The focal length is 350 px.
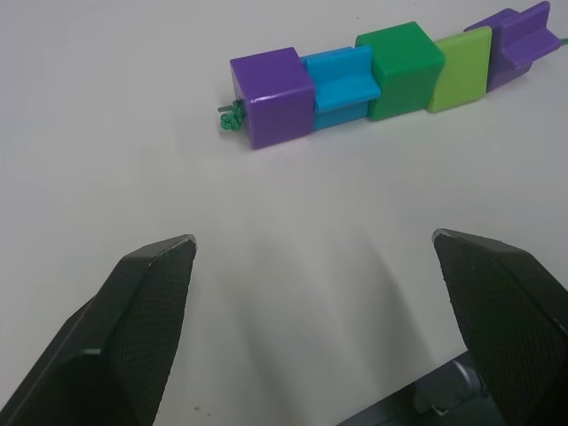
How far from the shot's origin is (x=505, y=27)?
0.524 feet

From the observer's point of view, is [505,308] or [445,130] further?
[445,130]

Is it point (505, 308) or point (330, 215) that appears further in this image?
point (330, 215)

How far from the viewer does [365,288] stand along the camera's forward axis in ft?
0.445

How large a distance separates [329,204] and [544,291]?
0.098 m

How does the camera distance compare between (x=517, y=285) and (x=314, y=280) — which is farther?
(x=314, y=280)

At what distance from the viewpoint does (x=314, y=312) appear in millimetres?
132

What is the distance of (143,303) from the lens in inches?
2.59

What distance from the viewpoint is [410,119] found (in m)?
0.184

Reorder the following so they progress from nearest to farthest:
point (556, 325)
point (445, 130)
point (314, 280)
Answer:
1. point (556, 325)
2. point (314, 280)
3. point (445, 130)

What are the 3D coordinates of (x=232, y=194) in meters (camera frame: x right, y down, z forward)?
(-0.023, -0.008, 0.159)

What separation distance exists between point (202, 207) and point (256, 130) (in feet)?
0.137

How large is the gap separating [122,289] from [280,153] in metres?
0.119

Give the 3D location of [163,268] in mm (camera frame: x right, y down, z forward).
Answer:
(-26, 12, 76)

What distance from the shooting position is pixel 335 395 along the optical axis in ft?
0.389

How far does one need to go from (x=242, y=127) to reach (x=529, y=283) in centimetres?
14.2

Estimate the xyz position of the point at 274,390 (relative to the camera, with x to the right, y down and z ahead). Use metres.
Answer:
(-0.003, 0.061, 0.119)

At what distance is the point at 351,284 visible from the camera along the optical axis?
5.37 inches

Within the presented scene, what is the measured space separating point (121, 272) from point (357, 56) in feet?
0.449

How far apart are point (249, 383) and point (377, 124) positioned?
5.36 inches

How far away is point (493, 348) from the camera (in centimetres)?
7.1

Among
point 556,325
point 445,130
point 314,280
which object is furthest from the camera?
point 445,130

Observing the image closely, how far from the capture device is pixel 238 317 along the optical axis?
13.2 centimetres
